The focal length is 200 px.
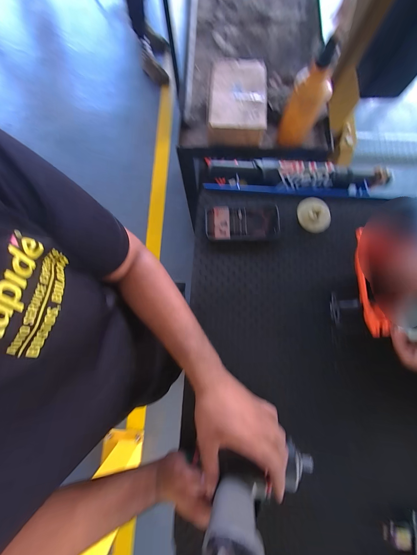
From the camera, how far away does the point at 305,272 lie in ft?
1.353

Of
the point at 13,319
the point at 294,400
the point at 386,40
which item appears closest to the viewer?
the point at 13,319

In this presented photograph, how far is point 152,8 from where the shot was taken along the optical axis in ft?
5.235

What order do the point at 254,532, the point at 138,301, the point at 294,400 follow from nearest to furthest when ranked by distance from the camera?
the point at 254,532 → the point at 138,301 → the point at 294,400

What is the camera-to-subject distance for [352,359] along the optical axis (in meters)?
0.367

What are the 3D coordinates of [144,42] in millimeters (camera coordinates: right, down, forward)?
(-475, -1748, 1522)

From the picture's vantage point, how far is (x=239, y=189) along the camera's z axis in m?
0.445

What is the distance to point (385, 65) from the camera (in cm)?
75.6

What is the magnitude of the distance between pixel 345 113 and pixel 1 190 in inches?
63.83

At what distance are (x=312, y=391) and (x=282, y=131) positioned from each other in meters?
0.684

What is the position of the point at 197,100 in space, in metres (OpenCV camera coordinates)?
(-0.037, -0.574, 0.665)

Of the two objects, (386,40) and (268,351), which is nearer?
(268,351)

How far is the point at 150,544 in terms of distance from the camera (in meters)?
1.298

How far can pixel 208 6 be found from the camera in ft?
2.422

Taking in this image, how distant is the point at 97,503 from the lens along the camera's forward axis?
11.19 inches

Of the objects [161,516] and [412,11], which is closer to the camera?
[412,11]

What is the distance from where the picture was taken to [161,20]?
65.60 inches

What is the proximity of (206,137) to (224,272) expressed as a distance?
45.5cm

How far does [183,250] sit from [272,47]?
118.6cm

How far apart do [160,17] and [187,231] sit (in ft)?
5.595

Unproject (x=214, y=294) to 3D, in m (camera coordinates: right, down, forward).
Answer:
(0.011, 0.033, 0.401)

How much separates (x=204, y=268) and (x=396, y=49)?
1.046 meters

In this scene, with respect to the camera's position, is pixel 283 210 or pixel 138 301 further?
pixel 283 210
